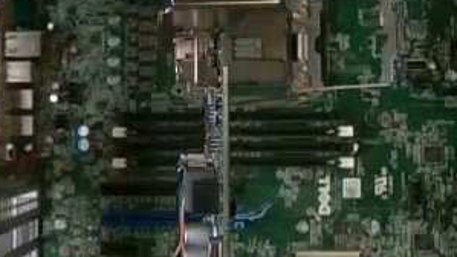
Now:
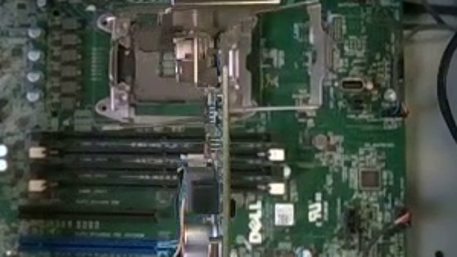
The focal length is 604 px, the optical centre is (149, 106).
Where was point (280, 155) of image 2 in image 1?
[349, 131]
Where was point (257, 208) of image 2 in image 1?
[326, 183]
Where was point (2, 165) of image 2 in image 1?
[84, 145]
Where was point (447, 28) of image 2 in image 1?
out of view
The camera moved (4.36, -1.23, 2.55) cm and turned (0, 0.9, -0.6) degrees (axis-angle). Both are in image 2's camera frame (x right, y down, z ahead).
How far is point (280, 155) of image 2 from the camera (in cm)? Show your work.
Match in image 1: (349, 131)
Lens distortion: small
With the camera's turn undone = (349, 131) rotated by (0, -0.9, 0.6) degrees = (338, 133)
Disparity in x = 338 − 280 = 58 px
Pixels from centre = 338 − 149 = 189 px
Depth = (focal length × move right − pixels from centre × move ahead) ÷ disparity = (604 × 4.36 − 189 × 2.55) ÷ 58 = (2633.44 − 481.95) ÷ 58 = 2151.49 ÷ 58 = 37.1 cm
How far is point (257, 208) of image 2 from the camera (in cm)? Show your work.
Match in image 1: (326, 183)
Lens distortion: small
With the camera's turn undone = (326, 183) rotated by (0, -0.9, 0.6) degrees = (315, 184)
Disparity in x = 315 − 257 = 58 px
Pixels from centre = 315 − 149 = 166 px
Depth = (focal length × move right − pixels from centre × move ahead) ÷ disparity = (604 × 4.36 − 166 × 2.55) ÷ 58 = (2633.44 − 423.3) ÷ 58 = 2210.14 ÷ 58 = 38.1 cm
